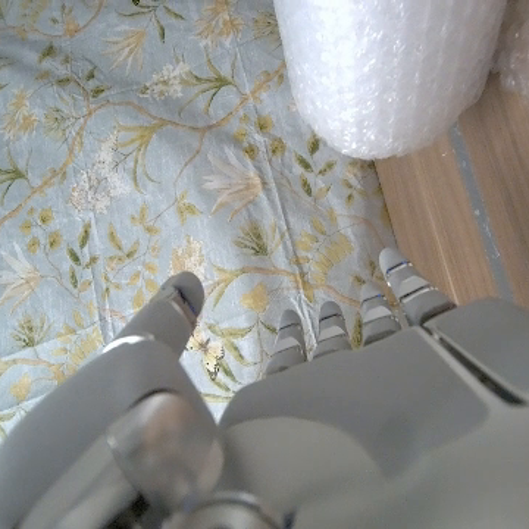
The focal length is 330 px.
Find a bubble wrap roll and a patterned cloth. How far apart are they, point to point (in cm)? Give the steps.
Bubble wrap roll: at (388, 58), depth ≈ 16.1 cm
Patterned cloth: at (131, 166), depth ≈ 57.5 cm
Gap across the image ≈ 32.6 cm
Depth gap = 57.5 − 16.1 = 41.4 cm
Straight-line distance = √(gap across the image² + depth gap²) = √(32.6² + 41.4²) = 52.7 cm
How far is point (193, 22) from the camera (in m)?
0.613
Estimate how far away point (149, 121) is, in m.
0.584
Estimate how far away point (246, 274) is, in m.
0.494
